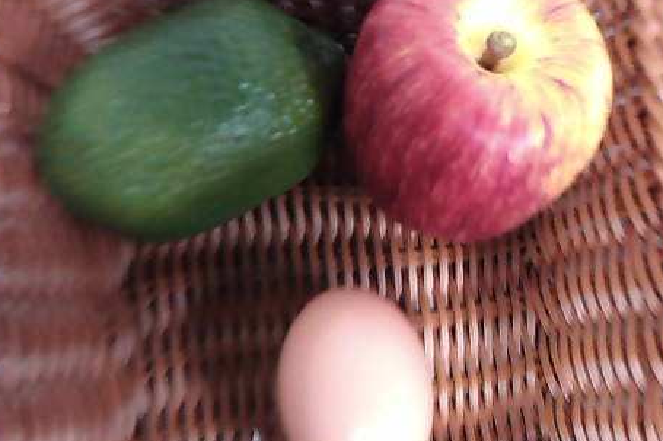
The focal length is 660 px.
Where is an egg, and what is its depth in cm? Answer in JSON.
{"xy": [353, 412], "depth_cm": 17.6}
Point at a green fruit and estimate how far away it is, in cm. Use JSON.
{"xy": [184, 115], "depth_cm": 15.9}
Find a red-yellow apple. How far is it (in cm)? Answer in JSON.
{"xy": [478, 93], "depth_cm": 15.5}
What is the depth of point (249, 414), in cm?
20.9
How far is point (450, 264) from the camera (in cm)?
22.7
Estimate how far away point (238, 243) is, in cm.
21.2
